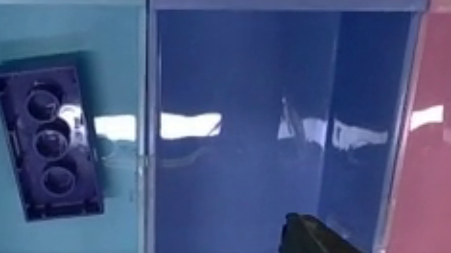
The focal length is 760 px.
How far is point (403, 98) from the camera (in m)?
0.215
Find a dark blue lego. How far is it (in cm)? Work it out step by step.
Pixel: (50, 131)
Edge pixels: (8, 149), (92, 129)
Span in the image = √((92 − 8)² + (149 − 129)²) = 86 px
True span ≈ 3.3 cm
Distance from the camera = focal length × true span ÷ span in the image = 760 × 3.3 ÷ 86 = 29.2 cm
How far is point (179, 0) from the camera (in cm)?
19.8
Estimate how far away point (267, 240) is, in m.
0.319
